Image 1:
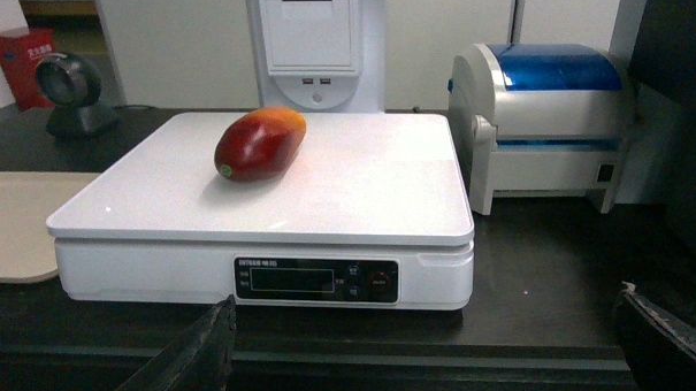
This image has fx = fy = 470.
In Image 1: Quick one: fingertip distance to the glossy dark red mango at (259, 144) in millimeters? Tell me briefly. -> About 336 mm straight-line.
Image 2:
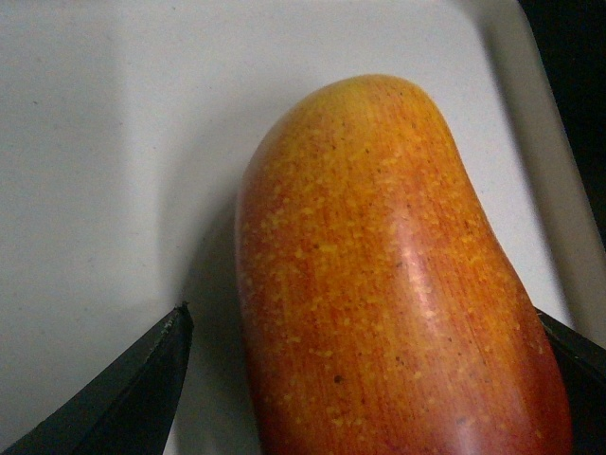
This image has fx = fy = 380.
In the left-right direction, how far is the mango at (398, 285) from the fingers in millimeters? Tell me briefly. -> Roughly 5 mm right.
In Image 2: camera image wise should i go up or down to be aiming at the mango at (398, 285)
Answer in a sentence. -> Camera frame says up.
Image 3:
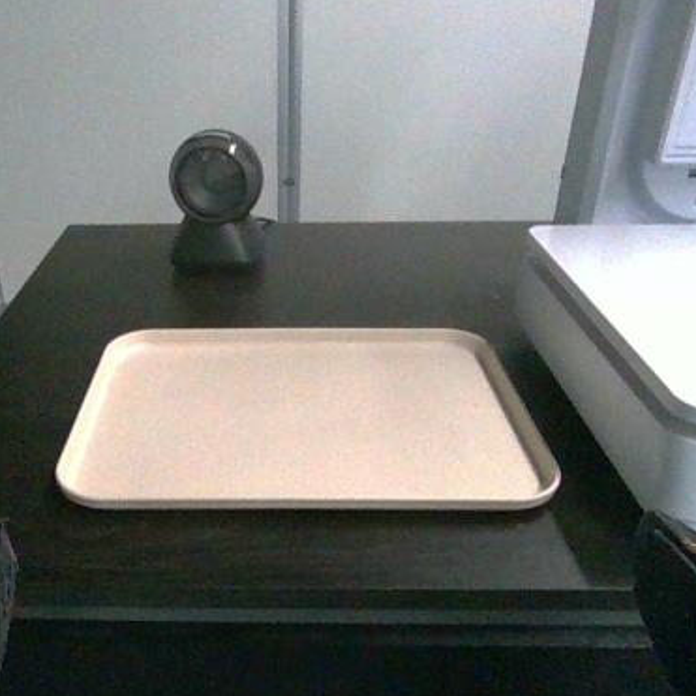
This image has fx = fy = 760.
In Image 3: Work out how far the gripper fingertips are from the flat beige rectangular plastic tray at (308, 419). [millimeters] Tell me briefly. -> roughly 425 mm
